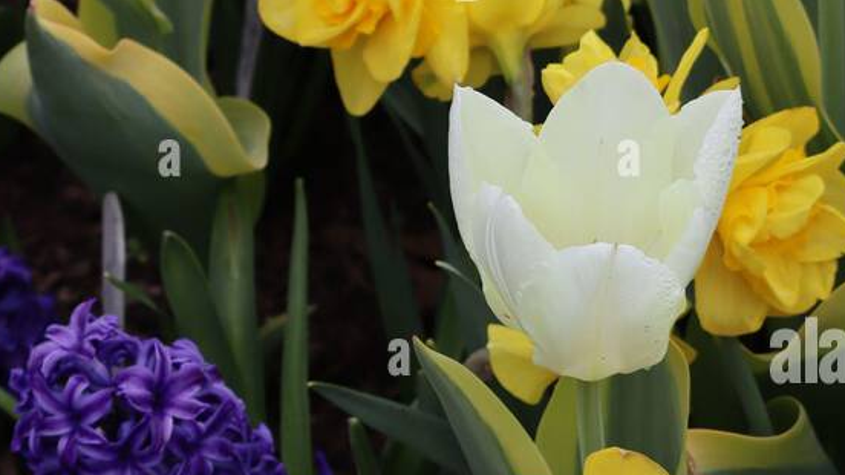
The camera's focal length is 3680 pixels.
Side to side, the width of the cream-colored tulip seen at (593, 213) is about 83 mm.
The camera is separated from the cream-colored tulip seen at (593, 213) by 983 mm.
